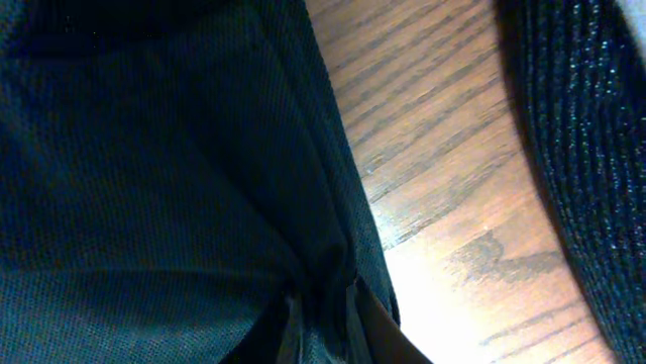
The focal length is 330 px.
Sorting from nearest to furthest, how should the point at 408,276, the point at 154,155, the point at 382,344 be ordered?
the point at 382,344
the point at 154,155
the point at 408,276

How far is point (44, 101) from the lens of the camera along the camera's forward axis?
0.072m

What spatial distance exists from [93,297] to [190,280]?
0.024 metres

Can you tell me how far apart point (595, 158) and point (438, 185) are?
40 mm

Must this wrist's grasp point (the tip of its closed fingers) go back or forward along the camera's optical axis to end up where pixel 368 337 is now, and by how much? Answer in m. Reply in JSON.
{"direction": "back", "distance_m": 0.035}

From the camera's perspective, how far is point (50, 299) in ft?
0.269

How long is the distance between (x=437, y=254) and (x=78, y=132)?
4.17 inches

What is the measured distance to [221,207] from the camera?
0.086 metres

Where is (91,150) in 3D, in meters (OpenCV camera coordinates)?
(-0.054, -0.007, 0.077)

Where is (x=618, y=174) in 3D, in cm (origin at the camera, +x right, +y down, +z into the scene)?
(7.8, -0.2, 8.5)

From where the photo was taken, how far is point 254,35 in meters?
0.073

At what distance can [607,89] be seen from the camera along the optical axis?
0.249 ft

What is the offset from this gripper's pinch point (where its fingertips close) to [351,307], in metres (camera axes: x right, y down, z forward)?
(0.007, -0.007, -0.022)

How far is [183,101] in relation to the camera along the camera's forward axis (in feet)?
0.255

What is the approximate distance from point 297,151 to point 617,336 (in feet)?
0.468

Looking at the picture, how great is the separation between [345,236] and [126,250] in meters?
0.057

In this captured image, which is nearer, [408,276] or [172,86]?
[172,86]

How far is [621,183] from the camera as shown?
86 mm

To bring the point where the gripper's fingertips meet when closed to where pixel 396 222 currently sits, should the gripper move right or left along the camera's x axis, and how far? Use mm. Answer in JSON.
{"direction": "right", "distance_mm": 23}

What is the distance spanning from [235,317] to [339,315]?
0.031 meters

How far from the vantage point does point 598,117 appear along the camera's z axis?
8.0 centimetres

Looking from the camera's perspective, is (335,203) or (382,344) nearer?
(382,344)

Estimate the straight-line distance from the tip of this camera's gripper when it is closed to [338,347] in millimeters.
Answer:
18

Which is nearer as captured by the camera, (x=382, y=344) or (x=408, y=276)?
(x=382, y=344)

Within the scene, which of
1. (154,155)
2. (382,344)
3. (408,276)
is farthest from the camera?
(408,276)

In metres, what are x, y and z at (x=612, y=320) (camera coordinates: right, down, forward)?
(0.106, 0.051, 0.118)

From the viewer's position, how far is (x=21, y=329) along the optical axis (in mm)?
83
